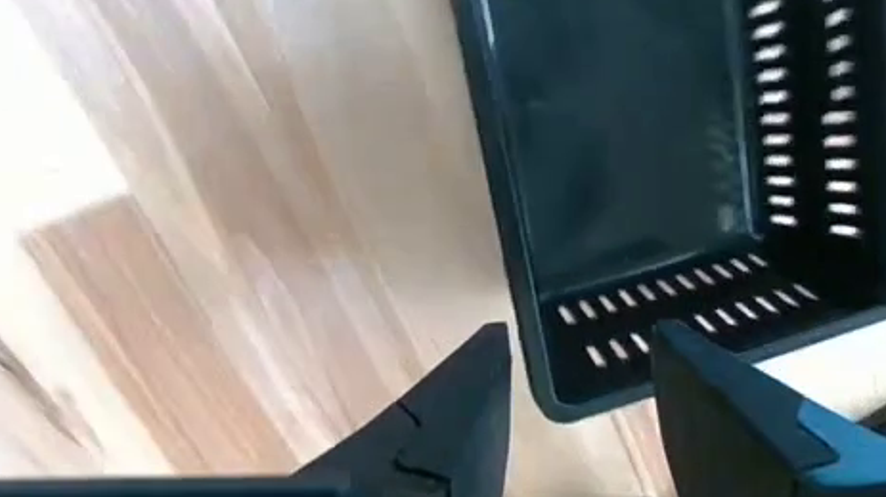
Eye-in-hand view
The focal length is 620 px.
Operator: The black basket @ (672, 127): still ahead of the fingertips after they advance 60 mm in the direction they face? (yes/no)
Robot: yes
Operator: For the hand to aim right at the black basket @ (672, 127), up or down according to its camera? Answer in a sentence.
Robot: Going by the hand-eye camera, the hand must shift toward the black basket @ (672, 127) up.
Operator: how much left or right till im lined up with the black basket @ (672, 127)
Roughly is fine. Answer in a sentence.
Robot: I need to move sideways to line up with the black basket @ (672, 127), and the move is 38 mm to the right.
